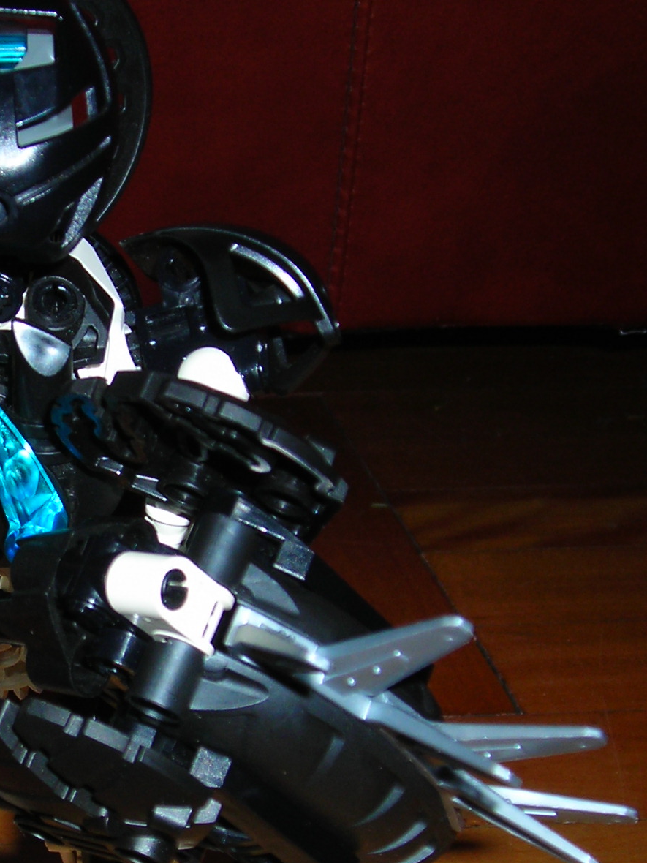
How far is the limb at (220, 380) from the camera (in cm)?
34.1
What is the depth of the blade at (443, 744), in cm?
25.8
